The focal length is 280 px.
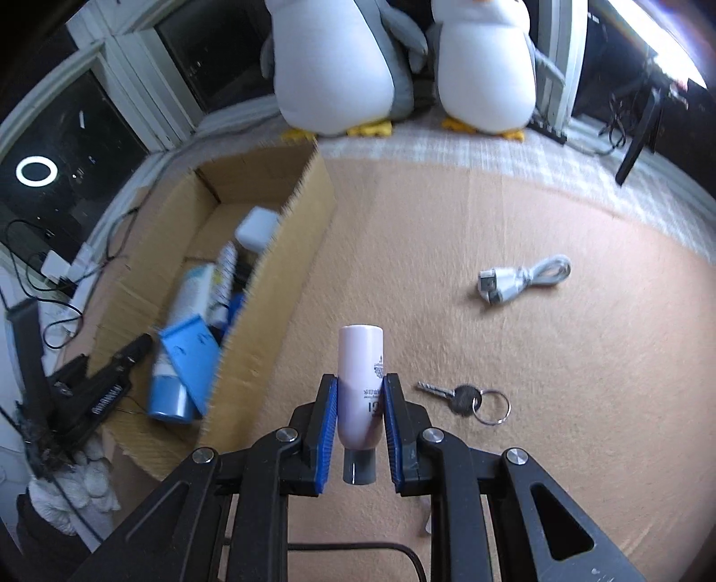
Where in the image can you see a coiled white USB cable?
(524,278)

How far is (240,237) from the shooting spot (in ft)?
0.687

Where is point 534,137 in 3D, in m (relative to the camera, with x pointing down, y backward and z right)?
(-0.223, -0.249, 0.226)

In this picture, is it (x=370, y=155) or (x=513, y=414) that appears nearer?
(x=513, y=414)

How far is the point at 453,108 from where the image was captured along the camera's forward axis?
241mm

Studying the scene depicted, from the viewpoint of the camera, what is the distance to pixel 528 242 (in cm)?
19.2

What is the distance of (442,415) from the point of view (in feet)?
0.517

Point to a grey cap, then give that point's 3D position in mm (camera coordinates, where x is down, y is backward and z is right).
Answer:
(360, 467), at (65, -102, 0)

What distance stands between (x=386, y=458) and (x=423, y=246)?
155 millimetres

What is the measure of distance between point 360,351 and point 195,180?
0.898ft

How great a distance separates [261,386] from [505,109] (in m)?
0.353

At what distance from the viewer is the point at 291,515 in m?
0.145

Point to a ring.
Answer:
(509,411)

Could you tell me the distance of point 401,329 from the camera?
0.185 meters

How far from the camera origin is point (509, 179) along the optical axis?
22.2cm

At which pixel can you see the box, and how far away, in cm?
(287, 251), 16.8 cm

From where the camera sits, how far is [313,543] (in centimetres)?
13.5

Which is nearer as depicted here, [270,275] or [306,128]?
[270,275]

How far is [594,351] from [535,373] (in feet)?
0.192

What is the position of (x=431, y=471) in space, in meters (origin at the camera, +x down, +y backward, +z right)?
(0.043, -0.064, 0.019)

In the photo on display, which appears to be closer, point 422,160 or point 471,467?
point 471,467
